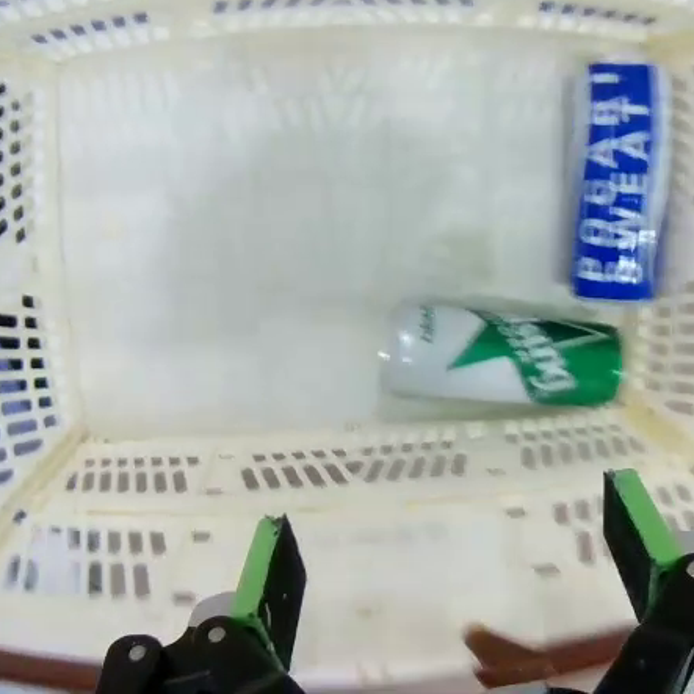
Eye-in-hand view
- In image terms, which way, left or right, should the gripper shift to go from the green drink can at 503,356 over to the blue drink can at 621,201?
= right
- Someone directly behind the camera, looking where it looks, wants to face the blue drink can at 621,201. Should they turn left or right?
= right
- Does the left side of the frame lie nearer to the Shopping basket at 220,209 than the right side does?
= yes
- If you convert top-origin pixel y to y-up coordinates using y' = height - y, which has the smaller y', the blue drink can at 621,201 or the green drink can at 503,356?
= the green drink can
